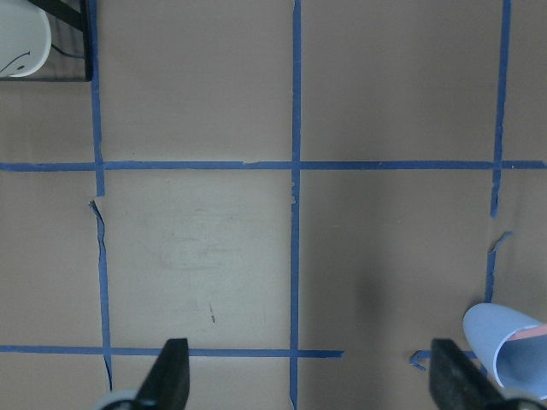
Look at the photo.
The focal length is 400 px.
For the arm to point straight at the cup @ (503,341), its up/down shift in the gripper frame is 3.9 inches down.
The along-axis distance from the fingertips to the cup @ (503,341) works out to 8.6 inches.
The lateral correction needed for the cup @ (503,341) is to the right.
